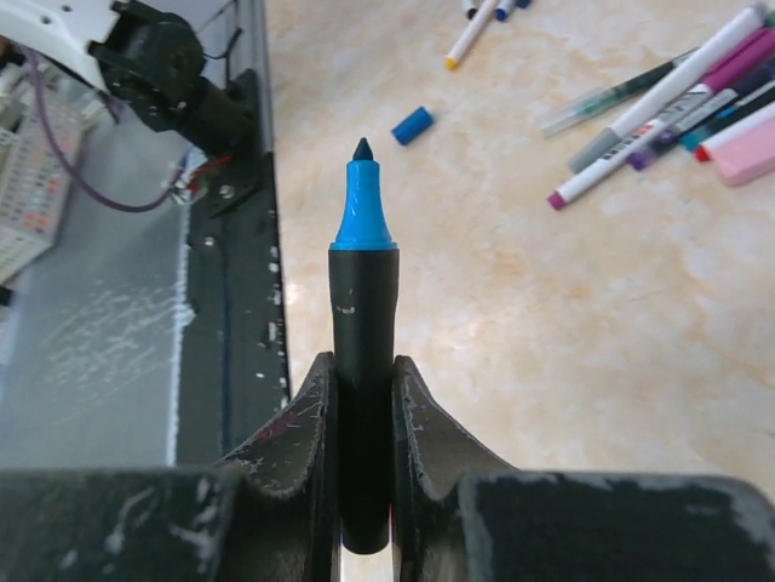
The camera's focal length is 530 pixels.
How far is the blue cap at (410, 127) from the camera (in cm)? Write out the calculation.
True span ≈ 3.1 cm
Endpoints: (397, 138), (429, 113)
Span in the image = √((429 - 397)² + (138 - 113)²) = 41 px
Distance = focal length · true span / span in the image = 530 · 3.1 / 41 = 40.1 cm
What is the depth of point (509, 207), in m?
0.334
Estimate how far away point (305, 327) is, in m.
0.397
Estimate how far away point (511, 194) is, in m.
0.338
